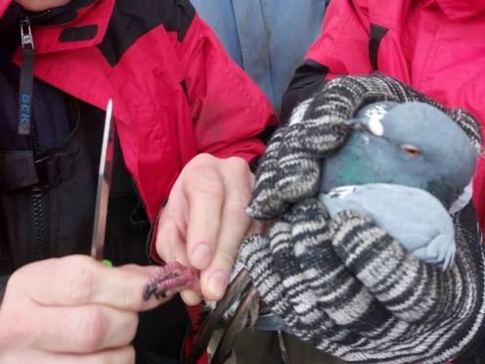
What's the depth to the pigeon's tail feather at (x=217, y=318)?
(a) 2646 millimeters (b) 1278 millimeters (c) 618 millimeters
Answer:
c
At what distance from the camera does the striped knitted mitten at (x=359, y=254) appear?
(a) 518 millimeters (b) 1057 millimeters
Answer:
a
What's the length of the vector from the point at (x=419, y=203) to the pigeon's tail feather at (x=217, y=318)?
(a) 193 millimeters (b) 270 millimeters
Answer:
a
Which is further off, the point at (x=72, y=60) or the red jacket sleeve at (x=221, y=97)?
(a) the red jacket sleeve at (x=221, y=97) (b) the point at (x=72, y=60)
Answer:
a
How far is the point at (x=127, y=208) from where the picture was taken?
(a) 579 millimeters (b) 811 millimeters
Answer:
b
